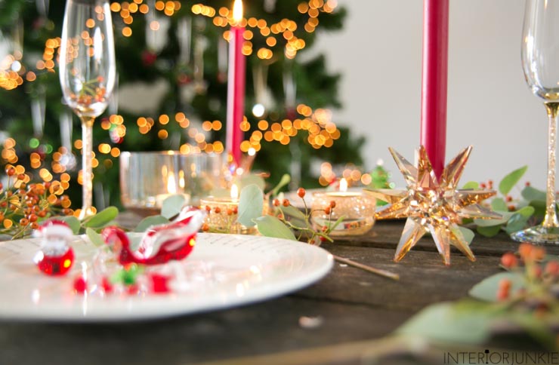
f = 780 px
The estimate for the length of the glass stem of flute at (87, 166) is 111 mm.
The maximum extent of the gold glitter candle holder at (346, 210) is roughly 59 mm.
The physical width of the glass stem of flute at (87, 166) comes out to 10 mm.
The camera is separated from the clear glass votive at (166, 178) by 898 mm.
The range from the camera to the gold glitter candle holder at (346, 210) is 737 mm.
